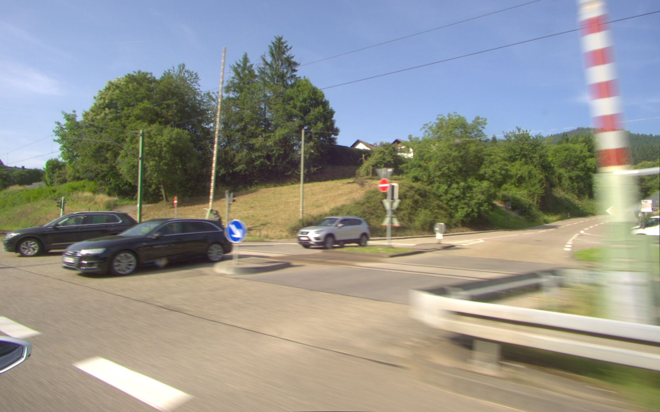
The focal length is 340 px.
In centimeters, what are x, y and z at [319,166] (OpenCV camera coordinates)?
(-163, -651, 5011)

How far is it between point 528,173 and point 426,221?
42.4m

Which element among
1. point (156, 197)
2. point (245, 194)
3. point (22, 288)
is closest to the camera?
point (22, 288)

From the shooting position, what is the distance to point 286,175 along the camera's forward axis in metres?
47.5

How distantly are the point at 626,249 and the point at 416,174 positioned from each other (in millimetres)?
38724

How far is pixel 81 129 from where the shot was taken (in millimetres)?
43297

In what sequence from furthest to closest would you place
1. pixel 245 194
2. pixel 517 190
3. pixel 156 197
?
pixel 517 190, pixel 156 197, pixel 245 194

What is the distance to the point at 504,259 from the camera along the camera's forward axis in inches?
565

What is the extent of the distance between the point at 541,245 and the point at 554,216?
177ft

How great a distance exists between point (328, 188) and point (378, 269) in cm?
2907

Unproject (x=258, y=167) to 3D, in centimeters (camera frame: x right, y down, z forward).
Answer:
(-972, -579, 4561)

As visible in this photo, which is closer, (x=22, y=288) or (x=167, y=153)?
(x=22, y=288)

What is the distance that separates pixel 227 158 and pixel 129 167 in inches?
586

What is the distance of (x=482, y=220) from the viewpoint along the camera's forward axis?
4466cm

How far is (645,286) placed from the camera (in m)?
3.53

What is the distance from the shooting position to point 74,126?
4540 centimetres

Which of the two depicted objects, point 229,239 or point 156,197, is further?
point 156,197

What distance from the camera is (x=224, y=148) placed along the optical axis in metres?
45.9

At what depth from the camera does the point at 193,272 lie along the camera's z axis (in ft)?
29.6

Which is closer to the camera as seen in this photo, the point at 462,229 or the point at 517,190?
the point at 462,229

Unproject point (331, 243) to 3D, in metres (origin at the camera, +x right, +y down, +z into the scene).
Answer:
(0.06, 1.44, 16.31)

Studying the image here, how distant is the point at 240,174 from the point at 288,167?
7005 millimetres

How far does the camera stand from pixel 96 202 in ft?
133
